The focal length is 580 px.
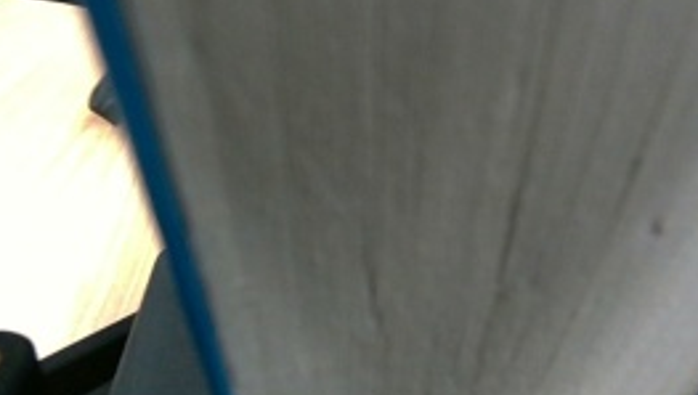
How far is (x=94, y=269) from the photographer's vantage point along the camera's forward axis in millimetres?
259

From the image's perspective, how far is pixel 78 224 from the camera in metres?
0.279

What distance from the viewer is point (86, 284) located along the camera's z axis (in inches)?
9.90

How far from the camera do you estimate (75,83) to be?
1.223ft

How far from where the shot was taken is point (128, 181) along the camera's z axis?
307 mm

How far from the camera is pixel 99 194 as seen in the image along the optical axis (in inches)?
11.65

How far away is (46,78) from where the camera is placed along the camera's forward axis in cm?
37.0

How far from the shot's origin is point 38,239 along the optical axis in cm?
26.7

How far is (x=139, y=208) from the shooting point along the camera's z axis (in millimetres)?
294

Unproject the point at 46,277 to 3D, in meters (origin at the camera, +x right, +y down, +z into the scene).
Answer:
(-0.128, 0.033, 0.252)
